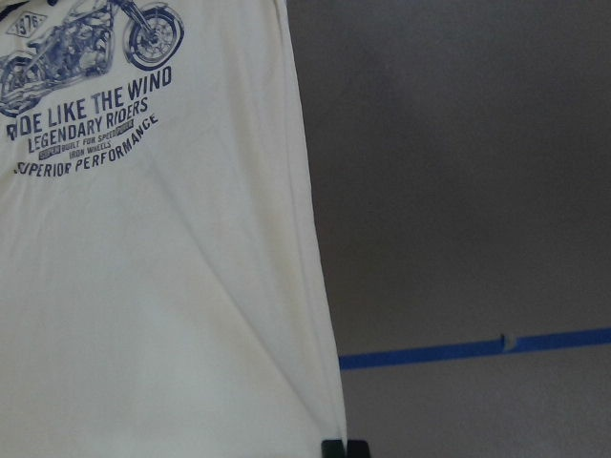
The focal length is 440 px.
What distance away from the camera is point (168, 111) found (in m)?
0.313

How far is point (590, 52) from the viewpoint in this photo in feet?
0.955

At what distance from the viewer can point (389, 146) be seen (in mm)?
316

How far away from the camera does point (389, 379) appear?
1.030ft

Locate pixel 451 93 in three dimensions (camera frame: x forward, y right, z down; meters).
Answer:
(0.308, 0.101, -0.093)

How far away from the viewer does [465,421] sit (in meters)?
0.302

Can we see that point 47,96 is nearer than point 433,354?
No

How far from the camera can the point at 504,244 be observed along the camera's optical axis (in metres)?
0.302

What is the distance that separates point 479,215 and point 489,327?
0.254 ft

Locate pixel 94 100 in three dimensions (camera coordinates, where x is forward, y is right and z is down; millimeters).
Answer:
(328, -158, -94)

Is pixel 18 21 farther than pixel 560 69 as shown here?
Yes

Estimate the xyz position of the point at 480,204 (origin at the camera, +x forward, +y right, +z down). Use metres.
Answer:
(0.304, 0.120, -0.016)

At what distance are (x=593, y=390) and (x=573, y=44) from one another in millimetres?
229

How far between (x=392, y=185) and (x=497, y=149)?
7.4 centimetres

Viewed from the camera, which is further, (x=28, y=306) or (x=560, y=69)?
(x=28, y=306)

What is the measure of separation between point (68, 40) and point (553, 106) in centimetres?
35.3

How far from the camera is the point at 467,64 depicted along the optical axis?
1.004 ft

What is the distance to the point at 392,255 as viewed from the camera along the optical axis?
31.5 cm

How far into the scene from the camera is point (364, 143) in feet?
1.047

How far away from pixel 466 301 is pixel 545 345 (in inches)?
2.25

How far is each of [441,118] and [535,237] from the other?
0.103 metres
